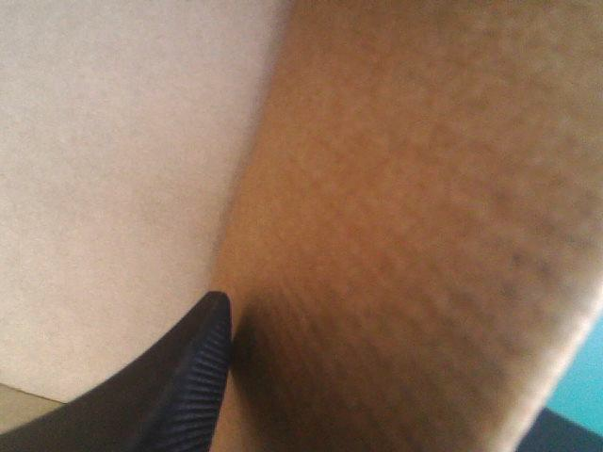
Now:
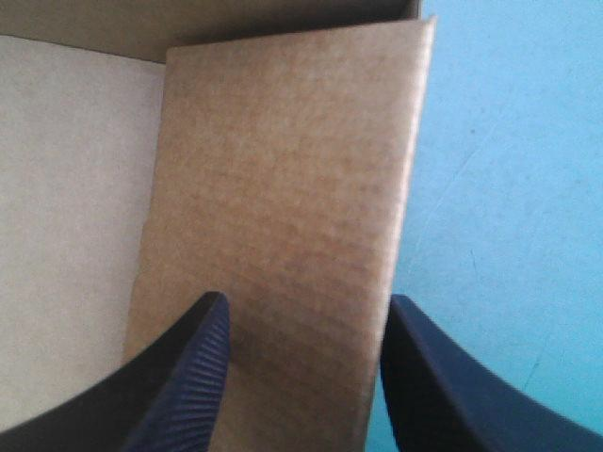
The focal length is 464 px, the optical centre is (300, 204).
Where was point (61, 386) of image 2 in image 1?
[65, 244]
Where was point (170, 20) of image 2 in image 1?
out of view
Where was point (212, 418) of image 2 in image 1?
on the gripper
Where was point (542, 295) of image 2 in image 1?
out of view
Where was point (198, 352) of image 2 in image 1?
on the gripper
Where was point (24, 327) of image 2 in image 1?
[17, 168]
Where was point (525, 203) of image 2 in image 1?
out of view
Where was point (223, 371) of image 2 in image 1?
on the gripper
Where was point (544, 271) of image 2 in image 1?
out of view
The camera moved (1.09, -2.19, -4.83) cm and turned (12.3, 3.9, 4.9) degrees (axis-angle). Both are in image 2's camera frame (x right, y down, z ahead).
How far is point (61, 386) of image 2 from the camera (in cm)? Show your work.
Match in image 1: (65, 244)
Lens distortion: small
Corrected for the turn = (65, 244) rotated by (-12.3, -3.9, -4.9) degrees = (20, 375)
Disparity in x = 20 - 61 = -41 px
Pixels from centre = 20 - 300 = -280 px
Depth = (focal length * move right - pixels from centre * move ahead) / disparity = (464 * 1.09 - (-280) * (-4.83)) / (-41) = (505.76 - 1352.4) / (-41) = -846.64 / (-41) = 20.6 cm
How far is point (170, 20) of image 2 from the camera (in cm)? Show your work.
Match in image 1: out of view, so can't triangulate
Estimated depth ~ 13.7 cm
